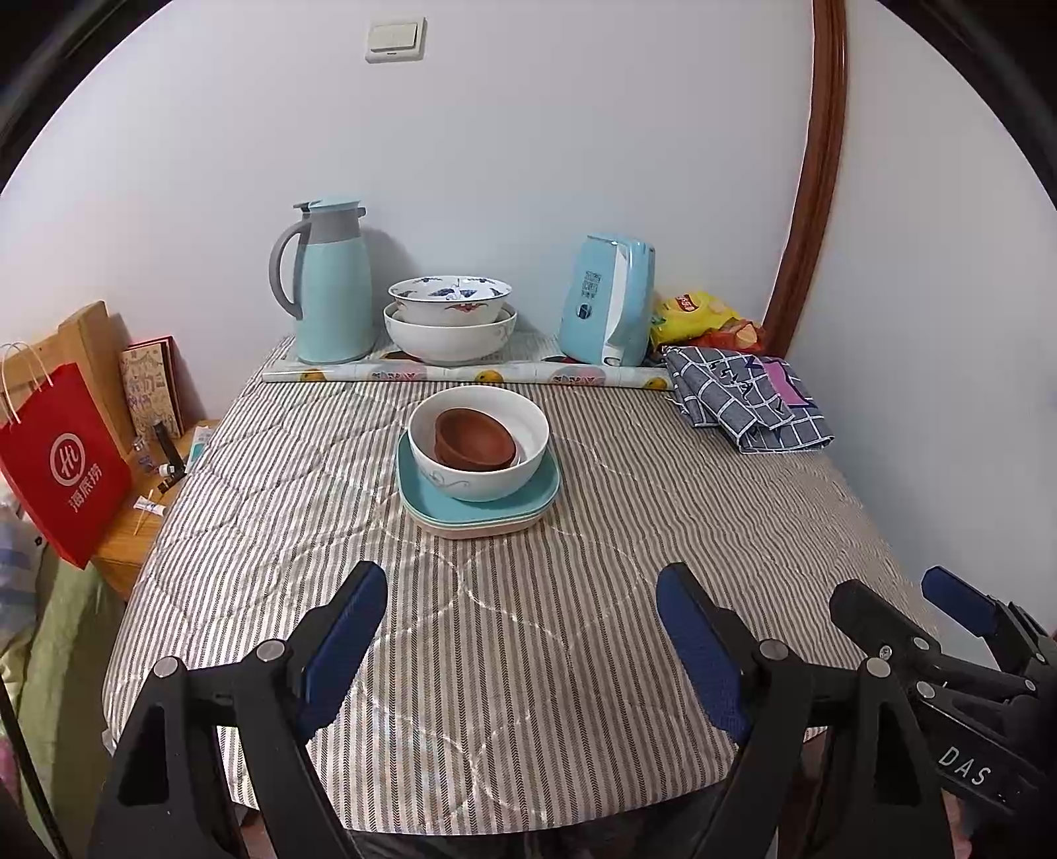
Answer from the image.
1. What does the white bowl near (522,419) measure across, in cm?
11.7 cm.
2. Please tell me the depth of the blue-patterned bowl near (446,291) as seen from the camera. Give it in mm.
616 mm.
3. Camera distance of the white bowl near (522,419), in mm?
376 mm.
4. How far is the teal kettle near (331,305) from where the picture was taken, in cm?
49.2 cm.
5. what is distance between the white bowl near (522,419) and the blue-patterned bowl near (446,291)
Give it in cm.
36.1 cm.
